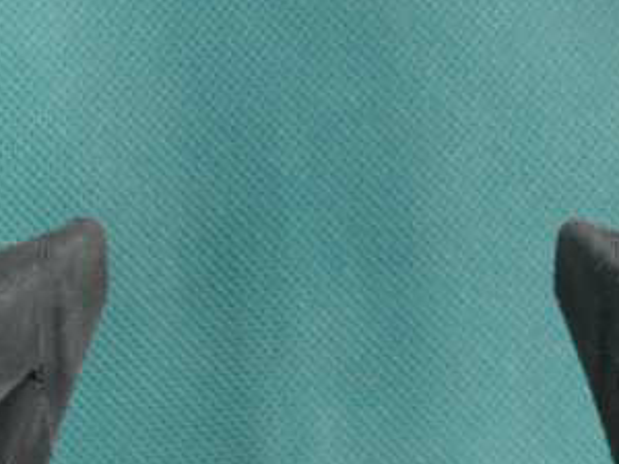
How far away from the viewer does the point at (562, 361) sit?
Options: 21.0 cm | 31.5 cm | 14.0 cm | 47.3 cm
21.0 cm
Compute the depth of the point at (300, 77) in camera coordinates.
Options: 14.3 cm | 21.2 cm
21.2 cm
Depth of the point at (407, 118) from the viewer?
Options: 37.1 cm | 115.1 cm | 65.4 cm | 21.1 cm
21.1 cm
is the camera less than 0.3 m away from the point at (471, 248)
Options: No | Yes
Yes
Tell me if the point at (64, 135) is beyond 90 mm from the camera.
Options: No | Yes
Yes
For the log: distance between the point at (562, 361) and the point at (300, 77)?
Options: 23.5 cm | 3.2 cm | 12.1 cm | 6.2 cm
6.2 cm
